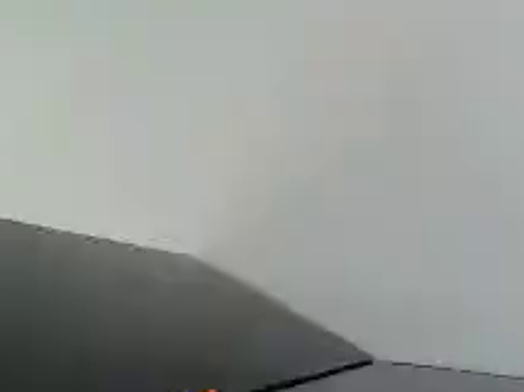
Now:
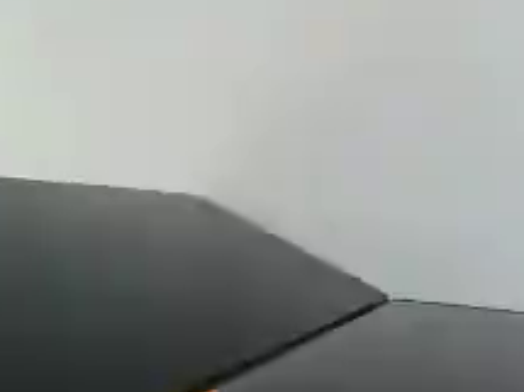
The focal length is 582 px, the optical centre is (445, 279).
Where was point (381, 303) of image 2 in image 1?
[366, 362]
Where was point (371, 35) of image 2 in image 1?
[367, 115]
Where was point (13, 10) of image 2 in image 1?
[30, 83]
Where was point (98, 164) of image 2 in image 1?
[96, 226]
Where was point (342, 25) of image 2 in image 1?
[340, 106]
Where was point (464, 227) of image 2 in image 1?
[449, 293]
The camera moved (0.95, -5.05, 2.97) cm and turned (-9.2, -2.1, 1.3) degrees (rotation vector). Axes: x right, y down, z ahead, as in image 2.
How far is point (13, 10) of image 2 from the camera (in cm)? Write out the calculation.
Match in image 1: (30, 83)
Lens distortion: too large to triangulate
Estimated depth ≈ 105.3 cm
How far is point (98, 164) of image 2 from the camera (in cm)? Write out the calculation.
Match in image 1: (96, 226)
Lens distortion: small
Corrected for the turn = (96, 226) rotated by (9.2, 2.1, -1.3) degrees = (113, 140)
Disparity in y = 140 - 164 = -24 px
Pixels from centre = 140 - 279 = -139 px
Depth = (focal length · move down - pixels from centre · move ahead) / disparity = (582 · (-5.05) - (-139) · 2.97) / (-24) = (-2939.1 - (-412.83)) / (-24) = -2526.27 / (-24) = 105.3 cm
